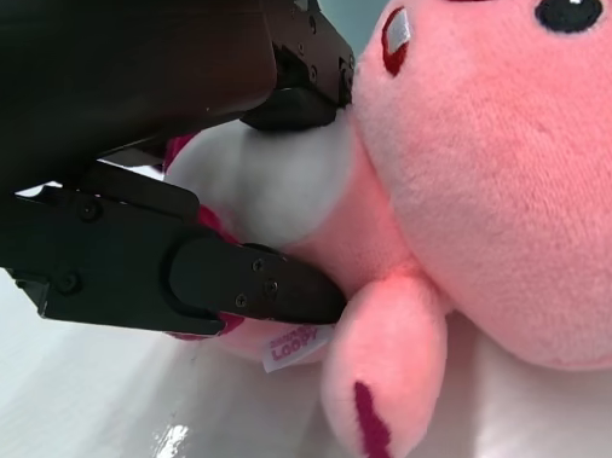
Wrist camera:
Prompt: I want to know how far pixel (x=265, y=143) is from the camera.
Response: Approx. 12.5cm

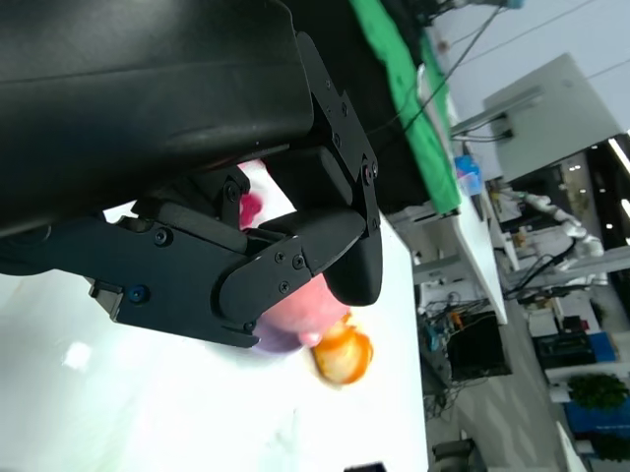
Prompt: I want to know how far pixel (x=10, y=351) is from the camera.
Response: Approx. 21.9cm

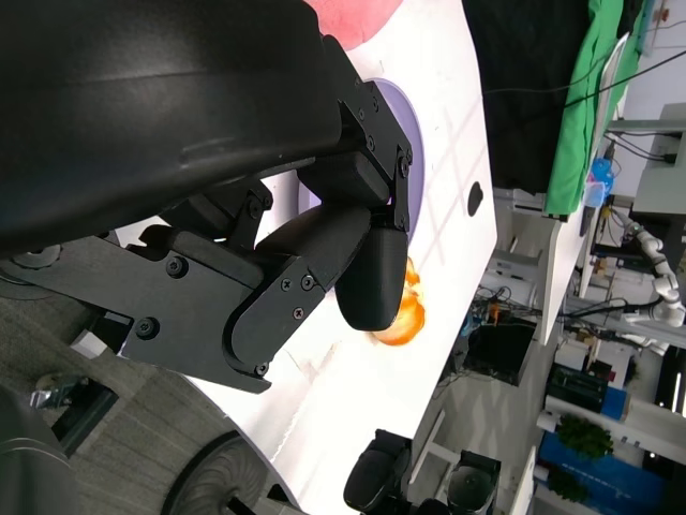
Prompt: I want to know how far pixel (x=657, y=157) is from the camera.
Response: Approx. 131.4cm

